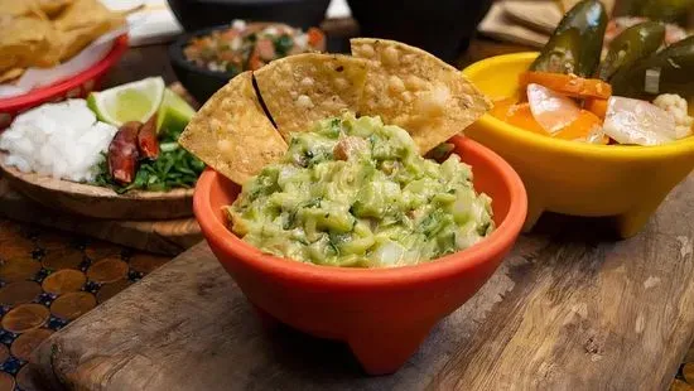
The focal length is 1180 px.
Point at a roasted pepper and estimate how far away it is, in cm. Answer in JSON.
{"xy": [631, 47], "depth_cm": 57.8}
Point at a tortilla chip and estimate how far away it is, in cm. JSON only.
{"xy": [417, 92], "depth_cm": 51.5}
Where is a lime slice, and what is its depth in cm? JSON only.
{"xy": [128, 101], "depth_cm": 68.2}
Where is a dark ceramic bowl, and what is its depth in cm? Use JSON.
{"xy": [194, 72], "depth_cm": 72.1}
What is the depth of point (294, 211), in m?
0.460
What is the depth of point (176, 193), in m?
0.613
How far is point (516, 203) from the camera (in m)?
0.477
